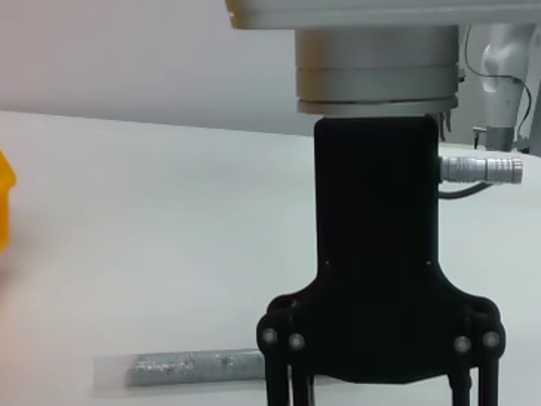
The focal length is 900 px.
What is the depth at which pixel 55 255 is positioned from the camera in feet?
1.791

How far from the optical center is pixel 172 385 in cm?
42.4

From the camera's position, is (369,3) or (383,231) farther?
(383,231)

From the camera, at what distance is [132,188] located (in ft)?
2.135

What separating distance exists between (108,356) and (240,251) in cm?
14.2

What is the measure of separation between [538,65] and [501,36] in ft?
0.714

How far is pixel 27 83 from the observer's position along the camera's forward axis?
31.54 inches

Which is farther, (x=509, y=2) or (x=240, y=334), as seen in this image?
(x=240, y=334)

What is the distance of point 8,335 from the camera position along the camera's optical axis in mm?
459

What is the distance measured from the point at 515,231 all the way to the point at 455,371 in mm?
362

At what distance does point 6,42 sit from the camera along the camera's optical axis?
787 millimetres

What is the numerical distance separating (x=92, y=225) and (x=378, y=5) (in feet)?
1.258

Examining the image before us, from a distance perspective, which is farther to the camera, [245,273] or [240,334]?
[245,273]

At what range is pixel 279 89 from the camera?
0.807 metres

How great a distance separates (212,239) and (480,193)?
228 mm

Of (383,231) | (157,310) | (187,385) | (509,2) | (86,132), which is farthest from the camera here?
(86,132)

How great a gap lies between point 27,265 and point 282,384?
27.4 centimetres

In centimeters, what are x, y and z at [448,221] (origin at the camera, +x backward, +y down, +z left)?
(-63.4, 1.3, -12.6)

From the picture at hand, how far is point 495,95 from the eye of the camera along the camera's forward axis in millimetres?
1815

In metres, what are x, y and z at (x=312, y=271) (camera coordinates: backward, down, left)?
(-0.545, 0.042, -0.025)

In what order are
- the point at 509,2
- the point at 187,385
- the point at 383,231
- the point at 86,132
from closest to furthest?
the point at 509,2, the point at 383,231, the point at 187,385, the point at 86,132

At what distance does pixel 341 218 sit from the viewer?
0.907 feet

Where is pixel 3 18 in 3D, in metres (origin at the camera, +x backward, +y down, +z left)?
(-0.779, -0.155, 0.224)
